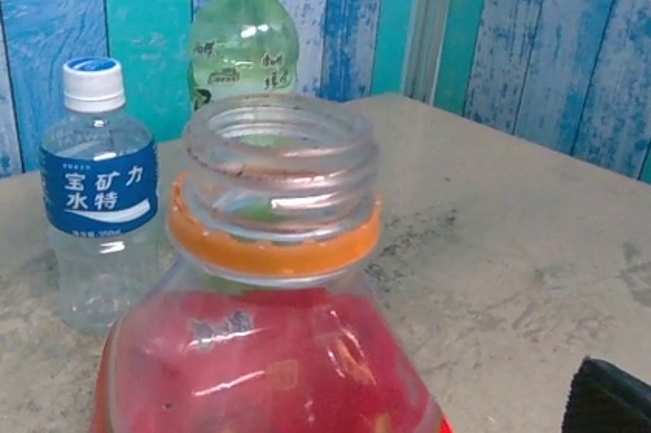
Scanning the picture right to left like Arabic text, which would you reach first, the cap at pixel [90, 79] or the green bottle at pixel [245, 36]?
the green bottle
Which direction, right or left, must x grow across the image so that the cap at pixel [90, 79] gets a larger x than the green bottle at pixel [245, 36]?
left
